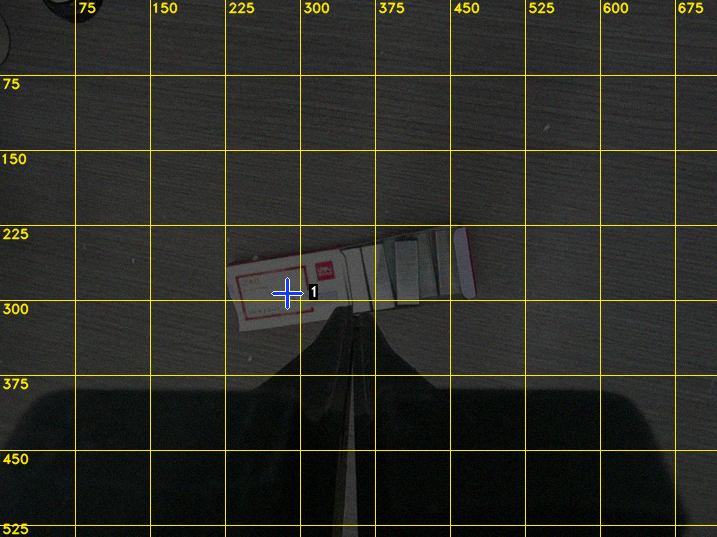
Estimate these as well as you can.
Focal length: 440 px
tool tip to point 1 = 103 mm
